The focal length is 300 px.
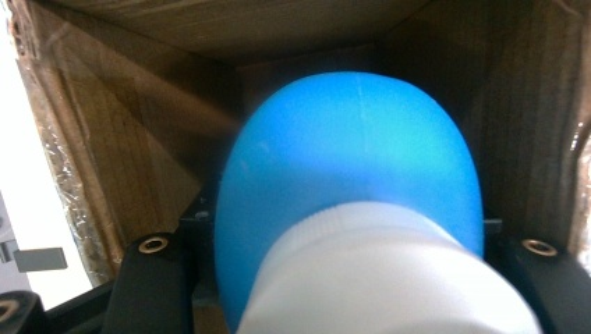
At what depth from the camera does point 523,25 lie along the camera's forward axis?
0.210 feet

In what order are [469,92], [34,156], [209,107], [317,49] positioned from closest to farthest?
[469,92]
[209,107]
[317,49]
[34,156]

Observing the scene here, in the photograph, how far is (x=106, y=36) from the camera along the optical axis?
71 millimetres

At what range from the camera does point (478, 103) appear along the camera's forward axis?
0.262 ft

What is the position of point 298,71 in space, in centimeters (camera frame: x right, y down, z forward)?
(0.2, -6.2, 19.5)

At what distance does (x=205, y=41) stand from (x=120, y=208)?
0.214 feet

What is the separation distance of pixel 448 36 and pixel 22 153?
31.2 cm

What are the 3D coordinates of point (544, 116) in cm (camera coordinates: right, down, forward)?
(5.2, -1.1, 6.3)

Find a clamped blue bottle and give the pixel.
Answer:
(353, 187)

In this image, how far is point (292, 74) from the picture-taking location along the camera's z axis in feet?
0.641

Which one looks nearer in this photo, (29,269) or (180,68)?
(180,68)

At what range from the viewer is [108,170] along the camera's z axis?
0.069 m

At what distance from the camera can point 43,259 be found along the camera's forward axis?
0.268 meters

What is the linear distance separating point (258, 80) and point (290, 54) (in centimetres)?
2.9

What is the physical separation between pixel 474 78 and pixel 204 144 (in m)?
0.100

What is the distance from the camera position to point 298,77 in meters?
0.196

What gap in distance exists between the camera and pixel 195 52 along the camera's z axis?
0.400 ft

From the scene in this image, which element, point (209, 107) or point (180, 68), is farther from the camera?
point (209, 107)
